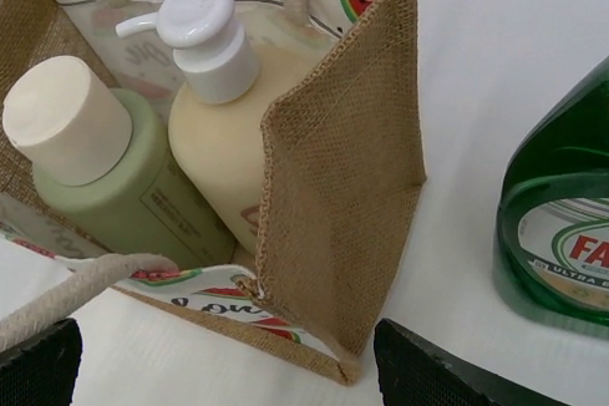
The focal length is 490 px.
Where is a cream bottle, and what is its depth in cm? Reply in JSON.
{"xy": [233, 76], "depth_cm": 19.1}
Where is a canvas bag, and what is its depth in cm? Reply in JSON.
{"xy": [341, 137], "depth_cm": 20.3}
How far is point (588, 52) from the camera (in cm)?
30.1
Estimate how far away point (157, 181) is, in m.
0.231
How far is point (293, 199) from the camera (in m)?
0.176
